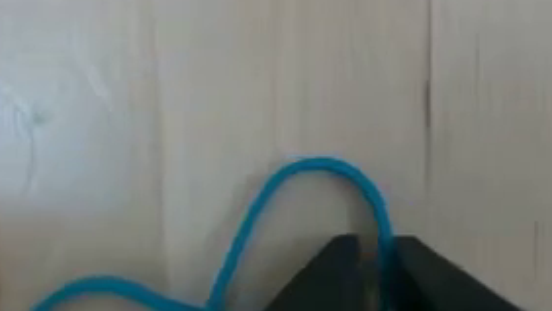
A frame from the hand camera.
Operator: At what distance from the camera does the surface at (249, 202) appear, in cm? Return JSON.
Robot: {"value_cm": 10.0}
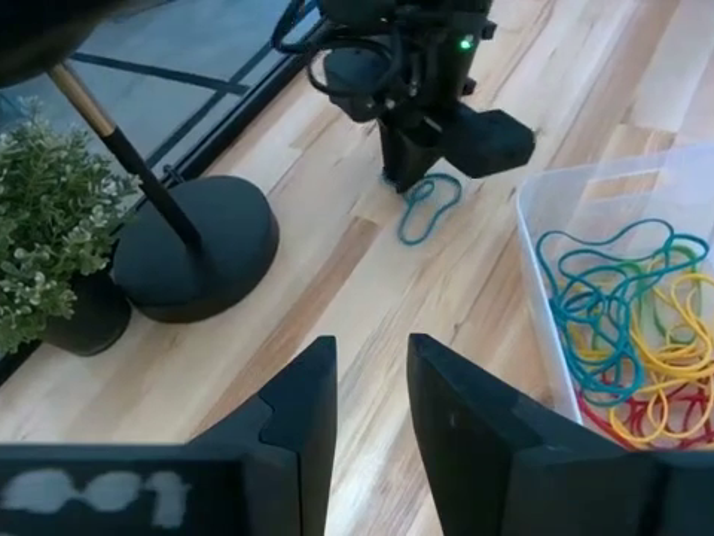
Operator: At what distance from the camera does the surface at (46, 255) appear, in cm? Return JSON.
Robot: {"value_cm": 28.4}
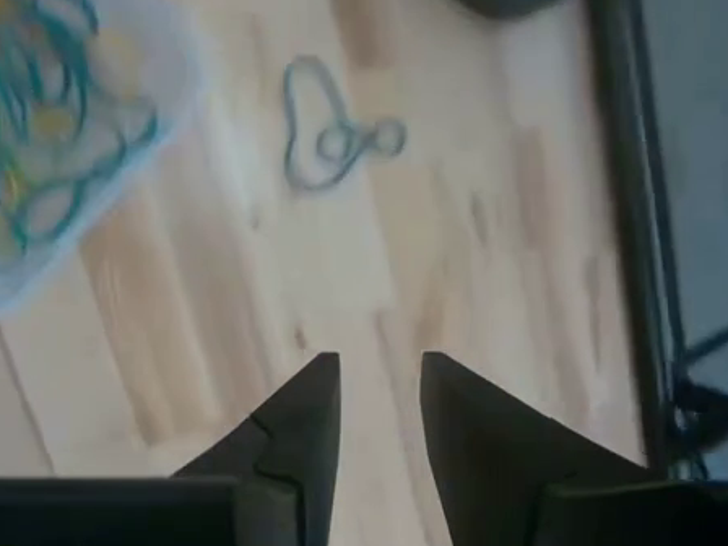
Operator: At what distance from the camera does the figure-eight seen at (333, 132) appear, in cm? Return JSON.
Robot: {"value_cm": 32.3}
